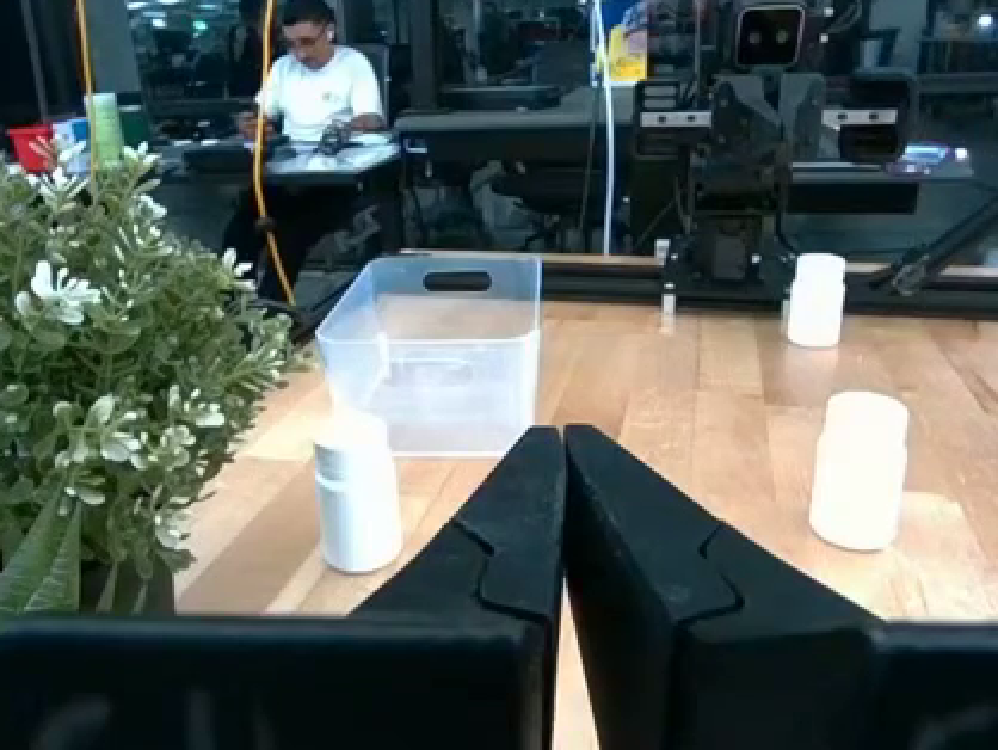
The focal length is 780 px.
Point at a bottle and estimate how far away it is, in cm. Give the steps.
Location: (815, 304)
Edges: (814, 254), (814, 347)
Size in pixels = 347 - 254 = 93 px
True size ~ 7.6 cm
Distance from the camera = focal length * true size / size in pixels = 780 * 7.6 / 93 = 63.7 cm
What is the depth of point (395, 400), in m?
0.474
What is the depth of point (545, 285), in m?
0.785
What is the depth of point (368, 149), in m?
2.400
